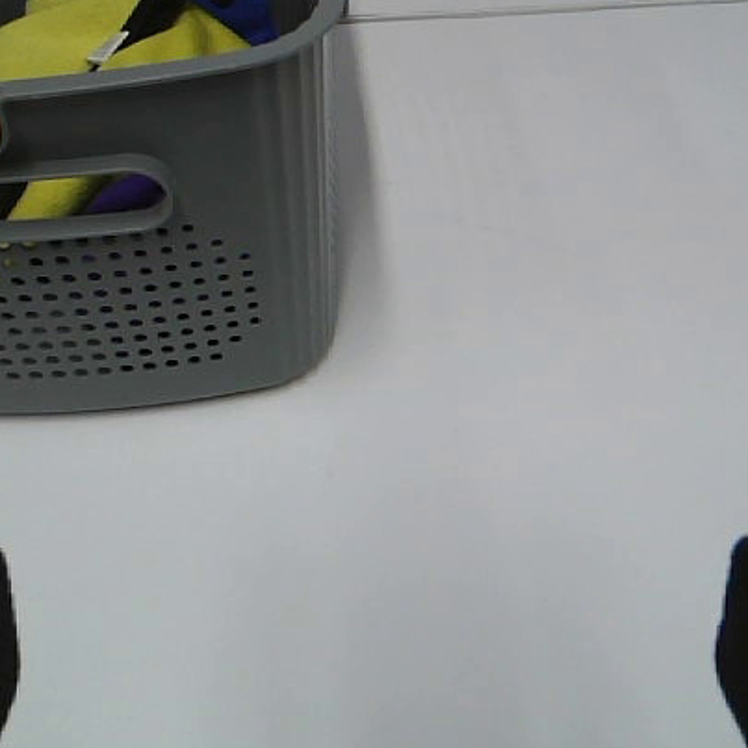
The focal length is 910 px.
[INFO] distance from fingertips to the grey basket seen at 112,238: 9.9 inches.
